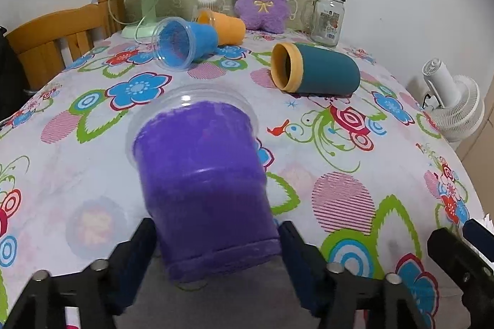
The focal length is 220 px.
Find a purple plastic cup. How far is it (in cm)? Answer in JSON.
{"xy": [192, 148], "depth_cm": 9.0}
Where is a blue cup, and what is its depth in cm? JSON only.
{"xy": [180, 42], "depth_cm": 28.9}
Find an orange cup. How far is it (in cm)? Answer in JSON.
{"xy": [230, 29], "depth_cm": 32.1}
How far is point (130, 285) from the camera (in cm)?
7.5
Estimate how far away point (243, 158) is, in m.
0.093
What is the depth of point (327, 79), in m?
0.216
